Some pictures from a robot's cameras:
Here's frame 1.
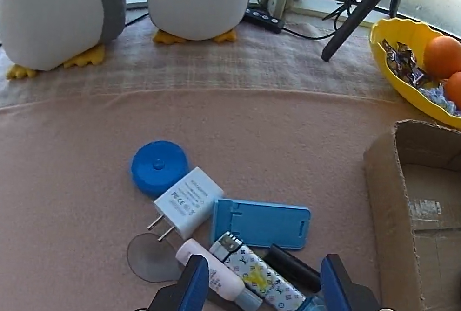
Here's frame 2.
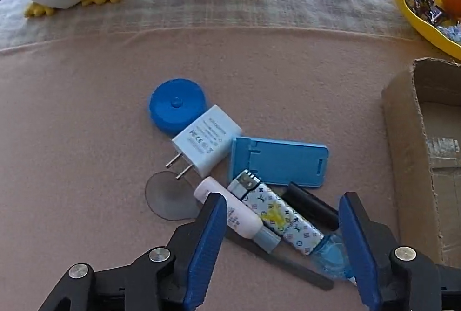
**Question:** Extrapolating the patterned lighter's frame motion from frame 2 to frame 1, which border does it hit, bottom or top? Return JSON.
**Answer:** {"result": "bottom"}

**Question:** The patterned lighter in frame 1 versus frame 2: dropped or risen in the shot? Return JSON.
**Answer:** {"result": "dropped"}

